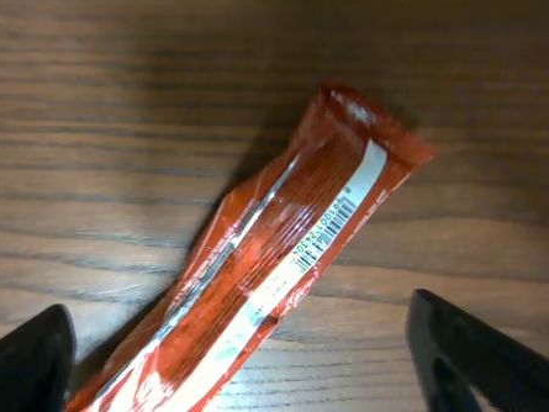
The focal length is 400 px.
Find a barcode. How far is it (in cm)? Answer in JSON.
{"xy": [325, 232], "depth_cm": 14.5}
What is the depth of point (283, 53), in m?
0.16
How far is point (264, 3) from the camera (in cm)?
15.8
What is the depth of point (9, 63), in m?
0.15
